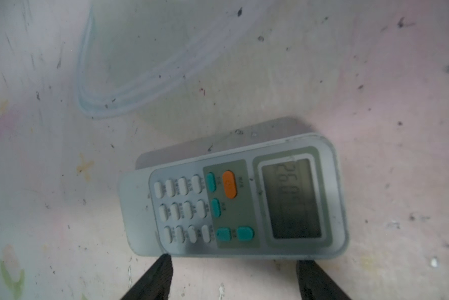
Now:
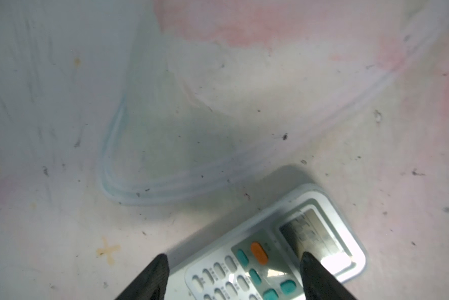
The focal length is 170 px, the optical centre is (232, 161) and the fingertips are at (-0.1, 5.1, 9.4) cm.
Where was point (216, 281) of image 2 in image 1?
[176, 195]
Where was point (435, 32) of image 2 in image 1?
out of view
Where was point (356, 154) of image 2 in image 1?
[323, 15]
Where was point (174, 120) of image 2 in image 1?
[133, 20]
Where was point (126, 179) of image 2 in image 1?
[96, 92]
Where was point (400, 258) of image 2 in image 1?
[382, 146]
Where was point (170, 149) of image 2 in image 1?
[130, 52]
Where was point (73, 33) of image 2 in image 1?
out of view
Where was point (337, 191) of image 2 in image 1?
[300, 68]
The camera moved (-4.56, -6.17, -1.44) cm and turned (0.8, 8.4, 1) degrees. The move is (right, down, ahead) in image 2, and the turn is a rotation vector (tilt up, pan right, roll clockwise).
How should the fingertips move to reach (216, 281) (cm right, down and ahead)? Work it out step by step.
Match in image 1: (176, 195)
Lens distortion: small
Without the rotation = (176, 195) rotated by (-0.8, -8.4, -1) degrees = (147, 201)
Disparity in y = 201 - 281 = -80 px
Pixels from centre = 201 - 161 = 40 px
Depth = (focal length × move down - pixels from centre × move ahead) / disparity = (170 × (-6.17) - 40 × (-1.44)) / (-80) = (-1048.9 - (-57.6)) / (-80) = -991.3 / (-80) = 12.4 cm
Right of the camera ≈ -1.2 cm
Down from the camera ≈ 8.1 cm
Offset = (right, down, depth) - fingertips = (-1.2, 8.1, 12.4) - (-0.1, 5.1, 9.4) = (-1.1, 3.0, 3.0) cm
Between the fingers? no
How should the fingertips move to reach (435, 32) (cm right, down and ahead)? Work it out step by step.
Match in image 1: out of view, so can't triangulate
Depth by eye ≈ 9.2 cm
Right of the camera ≈ 10.9 cm
Down from the camera ≈ -6.5 cm
Offset = (right, down, depth) - fingertips = (10.9, -6.5, 9.2) - (-0.1, 5.1, 9.4) = (11.0, -11.6, -0.2) cm
Between the fingers? no
